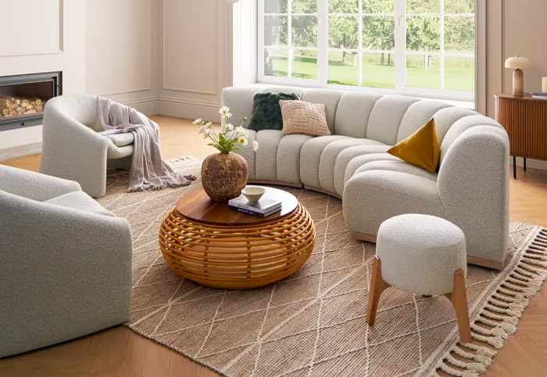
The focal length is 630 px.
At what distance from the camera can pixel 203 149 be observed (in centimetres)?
715

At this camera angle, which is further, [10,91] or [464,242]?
[10,91]

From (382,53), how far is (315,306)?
5.11 m

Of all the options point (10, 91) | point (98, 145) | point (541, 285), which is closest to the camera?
point (541, 285)

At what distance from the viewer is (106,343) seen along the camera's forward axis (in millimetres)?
2922

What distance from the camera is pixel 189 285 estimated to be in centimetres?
353

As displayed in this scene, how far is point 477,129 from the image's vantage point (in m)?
3.77

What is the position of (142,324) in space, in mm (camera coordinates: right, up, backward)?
(-640, -663, -3092)

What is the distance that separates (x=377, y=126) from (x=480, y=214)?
1742mm

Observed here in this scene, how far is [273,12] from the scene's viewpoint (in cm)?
866

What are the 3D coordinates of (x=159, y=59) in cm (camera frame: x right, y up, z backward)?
(-167, 191, -931)

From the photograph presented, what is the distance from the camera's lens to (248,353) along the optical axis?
9.20 feet

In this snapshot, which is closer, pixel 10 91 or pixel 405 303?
pixel 405 303

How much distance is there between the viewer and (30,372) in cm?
267

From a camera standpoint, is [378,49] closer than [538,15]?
No

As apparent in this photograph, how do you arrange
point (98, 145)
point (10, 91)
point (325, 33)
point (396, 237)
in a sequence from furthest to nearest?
point (325, 33) → point (10, 91) → point (98, 145) → point (396, 237)

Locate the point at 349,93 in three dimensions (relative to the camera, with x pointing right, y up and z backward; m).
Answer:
(0.68, 0.85, -5.64)

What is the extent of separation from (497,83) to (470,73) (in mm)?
890

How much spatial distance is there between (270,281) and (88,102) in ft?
10.5

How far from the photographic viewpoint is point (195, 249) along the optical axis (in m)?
3.39

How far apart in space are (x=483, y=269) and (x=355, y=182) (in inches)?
37.9

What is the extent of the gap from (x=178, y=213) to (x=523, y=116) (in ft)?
11.6

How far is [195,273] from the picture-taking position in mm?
3426
